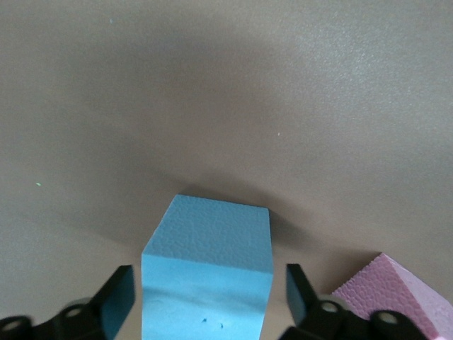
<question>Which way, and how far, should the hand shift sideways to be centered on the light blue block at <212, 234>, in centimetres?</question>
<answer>Right by 0.3 cm</answer>
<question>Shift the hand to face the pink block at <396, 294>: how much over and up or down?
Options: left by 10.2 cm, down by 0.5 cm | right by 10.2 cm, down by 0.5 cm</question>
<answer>right by 10.2 cm, down by 0.5 cm</answer>
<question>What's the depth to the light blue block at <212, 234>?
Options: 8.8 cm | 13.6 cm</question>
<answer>13.6 cm</answer>
